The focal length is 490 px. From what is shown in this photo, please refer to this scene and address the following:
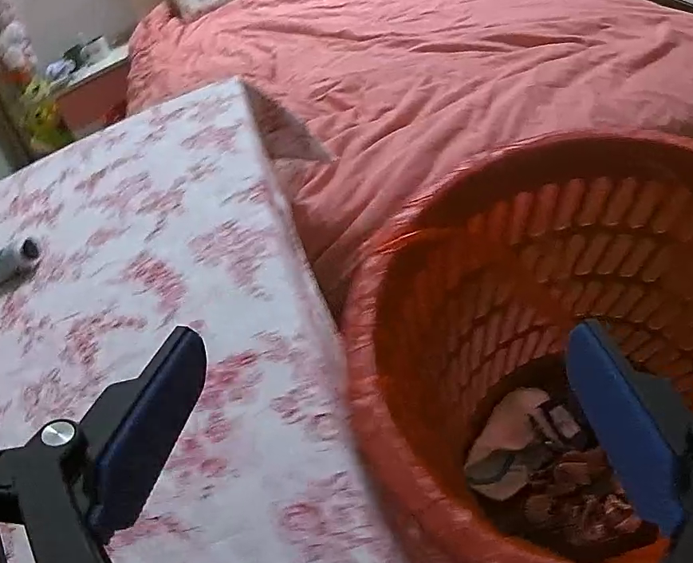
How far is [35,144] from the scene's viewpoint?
1964 mm

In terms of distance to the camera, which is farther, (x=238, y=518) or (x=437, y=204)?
(x=437, y=204)

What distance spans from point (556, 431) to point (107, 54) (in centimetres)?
222.8

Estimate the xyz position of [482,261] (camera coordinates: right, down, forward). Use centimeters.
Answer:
(8.8, -1.2, 31.1)

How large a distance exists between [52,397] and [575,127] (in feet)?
2.40

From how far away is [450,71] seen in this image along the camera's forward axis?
0.90 m

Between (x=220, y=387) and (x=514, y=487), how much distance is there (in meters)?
0.27

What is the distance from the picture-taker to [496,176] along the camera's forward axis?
0.949 feet

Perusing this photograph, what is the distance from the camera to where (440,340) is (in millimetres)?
314

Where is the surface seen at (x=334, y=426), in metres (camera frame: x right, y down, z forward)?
(-0.005, 0.058, 0.190)

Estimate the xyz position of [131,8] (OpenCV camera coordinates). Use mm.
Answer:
(-1051, -1222, 1890)

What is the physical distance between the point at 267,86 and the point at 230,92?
0.66 m

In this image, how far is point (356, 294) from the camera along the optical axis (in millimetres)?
243

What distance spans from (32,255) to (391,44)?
40.04 inches

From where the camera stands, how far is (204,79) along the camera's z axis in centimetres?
120.6

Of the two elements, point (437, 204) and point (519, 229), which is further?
point (519, 229)

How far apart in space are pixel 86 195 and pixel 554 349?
0.42m

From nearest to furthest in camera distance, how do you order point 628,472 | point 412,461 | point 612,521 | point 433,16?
point 628,472, point 412,461, point 612,521, point 433,16

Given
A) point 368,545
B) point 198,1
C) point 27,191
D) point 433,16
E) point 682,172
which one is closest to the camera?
point 368,545

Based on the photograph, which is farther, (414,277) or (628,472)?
(414,277)

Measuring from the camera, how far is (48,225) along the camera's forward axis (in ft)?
1.17

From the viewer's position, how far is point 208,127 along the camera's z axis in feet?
1.31

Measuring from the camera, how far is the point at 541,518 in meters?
0.34
